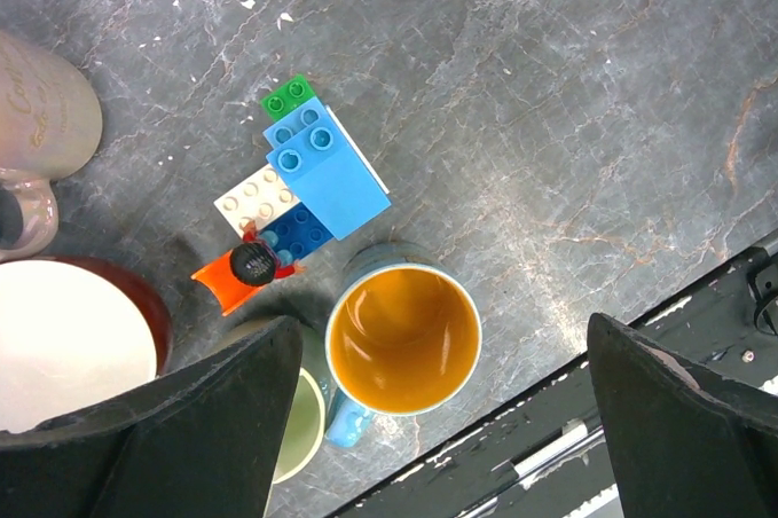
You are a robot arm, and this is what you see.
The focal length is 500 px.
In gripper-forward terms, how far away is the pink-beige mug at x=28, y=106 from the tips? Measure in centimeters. 14.3 cm
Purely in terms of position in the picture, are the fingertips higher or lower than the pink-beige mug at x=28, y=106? lower
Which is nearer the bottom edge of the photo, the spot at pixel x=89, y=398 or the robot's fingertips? the spot at pixel x=89, y=398
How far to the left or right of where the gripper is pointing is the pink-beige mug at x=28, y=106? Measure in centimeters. left by 21.2 cm
